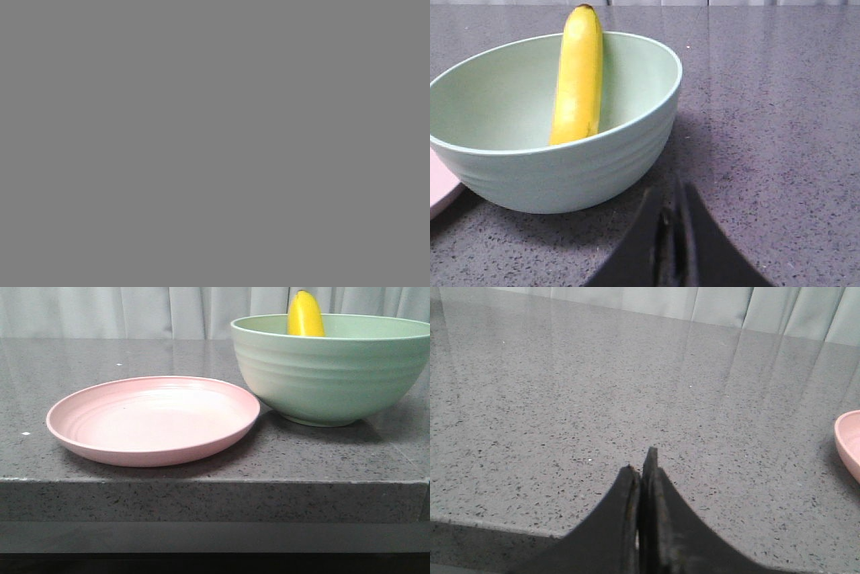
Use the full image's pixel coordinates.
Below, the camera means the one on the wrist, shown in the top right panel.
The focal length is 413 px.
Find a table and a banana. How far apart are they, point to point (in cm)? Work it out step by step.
Table: pixel (818, 98), depth ≈ 46.1 cm
Banana: pixel (578, 77), depth ≈ 35.5 cm
Difference in the image plane ≈ 24.5 cm
Depth difference = 46.1 - 35.5 = 10.6 cm
Total distance = √(difference in the image plane² + depth difference²) = √(24.5² + 10.6²) = 26.7 cm
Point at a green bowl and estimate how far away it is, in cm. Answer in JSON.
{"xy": [549, 166], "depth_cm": 24.9}
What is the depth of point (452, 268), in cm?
29.3
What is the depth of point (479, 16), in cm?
80.7
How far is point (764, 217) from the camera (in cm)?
31.5
